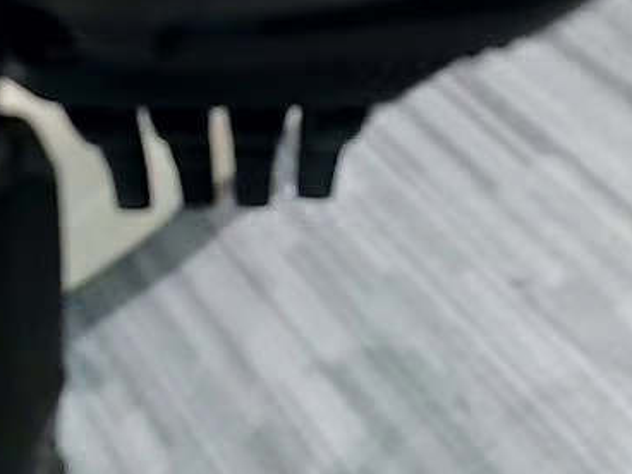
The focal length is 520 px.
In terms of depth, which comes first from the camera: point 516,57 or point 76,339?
point 76,339
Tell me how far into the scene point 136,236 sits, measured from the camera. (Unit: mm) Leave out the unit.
575
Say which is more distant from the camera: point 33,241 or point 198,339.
point 198,339
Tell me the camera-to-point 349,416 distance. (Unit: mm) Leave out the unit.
588
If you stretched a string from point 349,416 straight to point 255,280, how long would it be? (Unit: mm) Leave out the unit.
188
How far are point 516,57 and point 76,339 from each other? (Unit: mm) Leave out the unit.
679
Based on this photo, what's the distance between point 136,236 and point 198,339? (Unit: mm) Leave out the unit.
146
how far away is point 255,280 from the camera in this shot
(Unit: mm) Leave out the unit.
637
